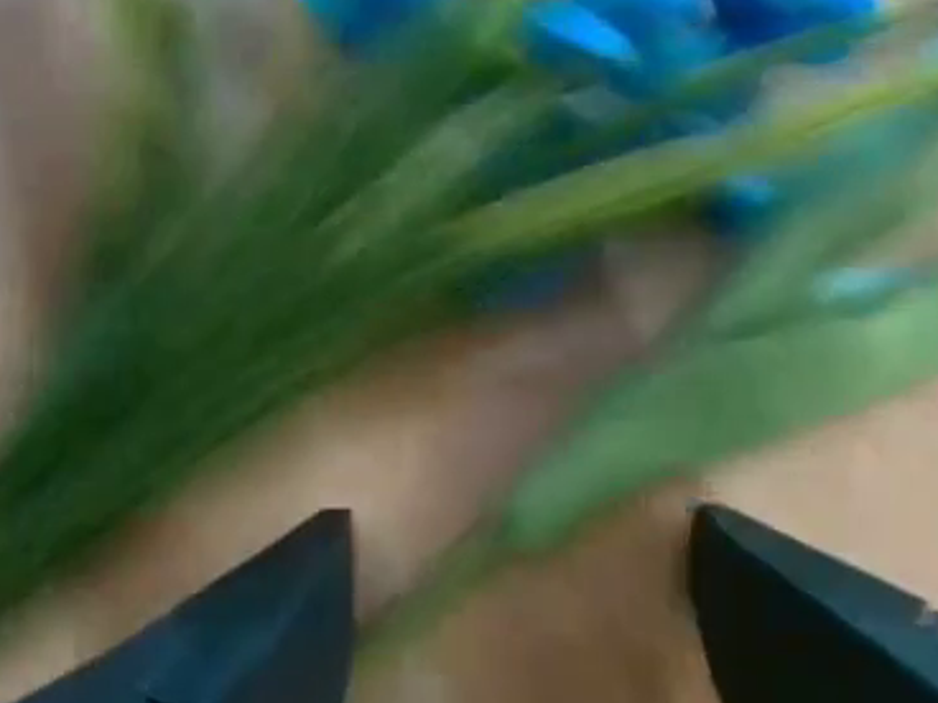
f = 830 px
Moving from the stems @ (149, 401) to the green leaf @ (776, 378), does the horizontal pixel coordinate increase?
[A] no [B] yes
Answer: B
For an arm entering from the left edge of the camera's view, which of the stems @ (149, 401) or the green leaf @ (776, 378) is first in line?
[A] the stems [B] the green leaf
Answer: A
